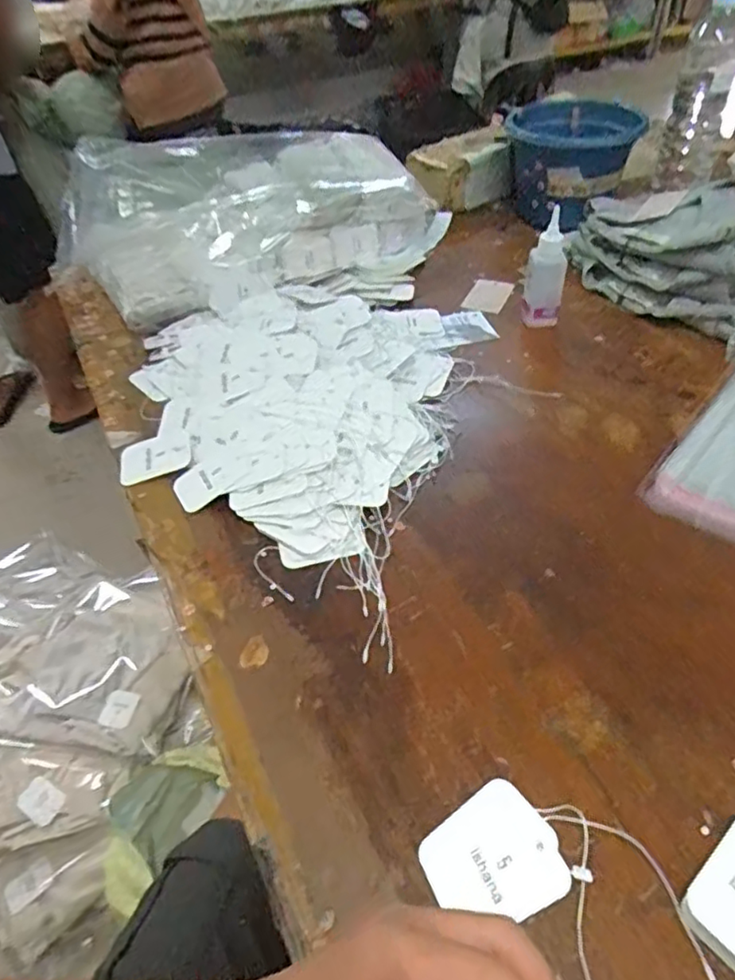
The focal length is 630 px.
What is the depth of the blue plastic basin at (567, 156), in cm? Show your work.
Edges: (504, 127), (648, 127)
Real size ≈ 20.9 cm
Size in pixels = 648 - 504 = 144 px
Distance = focal length * real size / size in pixels = 630 * 20.9 / 144 = 91.4 cm
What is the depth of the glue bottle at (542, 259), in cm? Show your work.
Edges: (557, 205), (536, 327)
Real size ≈ 14.1 cm
Size in pixels = sqrt((557 - 536)^2 + (327 - 205)^2) = 124 px
Distance = focal length * real size / size in pixels = 630 * 14.1 / 124 = 71.6 cm
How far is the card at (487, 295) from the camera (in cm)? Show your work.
Edges: (460, 308), (514, 285)
Real size ≈ 7.6 cm
Size in pixels = sqrt((514 - 460)^2 + (308 - 285)^2) = 59 px
Distance = focal length * real size / size in pixels = 630 * 7.6 / 59 = 81.2 cm
